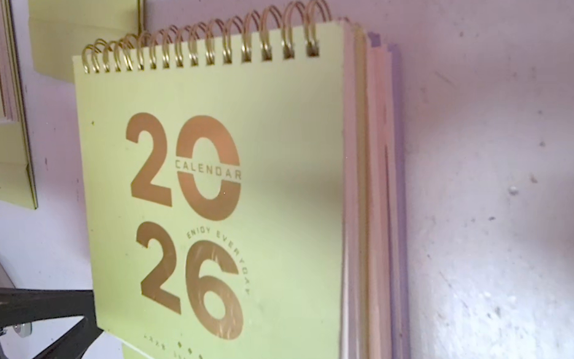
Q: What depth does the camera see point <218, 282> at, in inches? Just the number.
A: 6.4
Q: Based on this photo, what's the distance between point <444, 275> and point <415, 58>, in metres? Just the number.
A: 0.069
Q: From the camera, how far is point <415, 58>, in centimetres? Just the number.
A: 13.8
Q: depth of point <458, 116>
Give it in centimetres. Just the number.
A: 13.3
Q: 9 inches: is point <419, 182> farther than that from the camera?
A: no
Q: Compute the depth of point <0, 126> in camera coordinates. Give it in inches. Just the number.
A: 14.9
